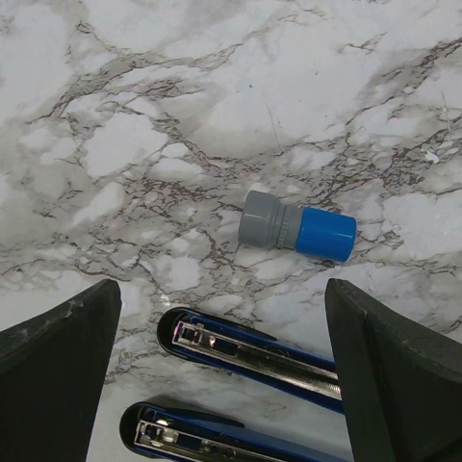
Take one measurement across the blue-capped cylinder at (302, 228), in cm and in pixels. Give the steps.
True size ≈ 6.4 cm
Edge pixels: (241, 215), (353, 240)
Size in the image = √((353 - 241)² + (240 - 215)²) = 115 px
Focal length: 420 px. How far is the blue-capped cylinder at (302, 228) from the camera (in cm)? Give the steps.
Distance = focal length × true size / size in the image = 420 × 6.4 / 115 = 23.4 cm
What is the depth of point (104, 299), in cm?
13.0
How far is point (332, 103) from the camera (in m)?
0.27
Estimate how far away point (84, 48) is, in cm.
29.5
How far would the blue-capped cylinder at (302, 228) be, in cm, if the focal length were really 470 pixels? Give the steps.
Distance = focal length × true size / size in the image = 470 × 6.4 / 115 = 26.2 cm
